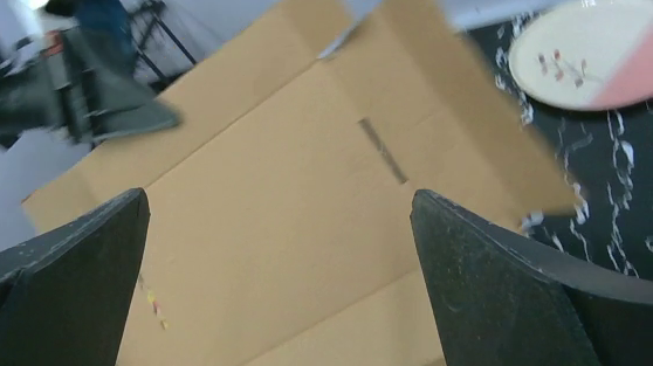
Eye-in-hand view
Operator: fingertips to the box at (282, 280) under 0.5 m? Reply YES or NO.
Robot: YES
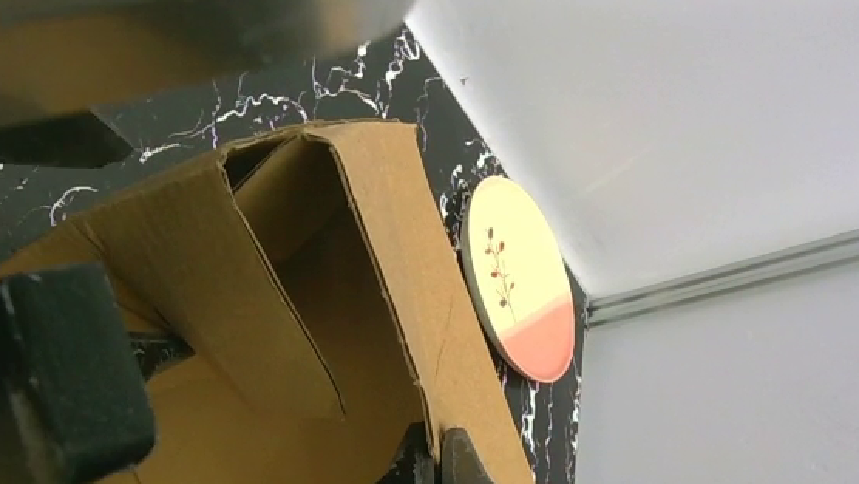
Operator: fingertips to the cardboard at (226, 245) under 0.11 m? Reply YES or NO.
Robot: YES
